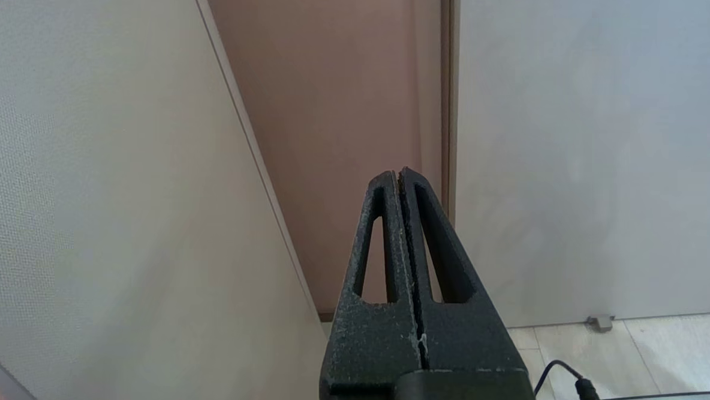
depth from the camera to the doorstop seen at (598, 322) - 81 cm.
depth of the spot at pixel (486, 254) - 77 cm.
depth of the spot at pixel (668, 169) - 62 cm.
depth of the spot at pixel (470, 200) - 69 cm.
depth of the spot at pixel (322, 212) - 77 cm.
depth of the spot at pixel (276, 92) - 61 cm.
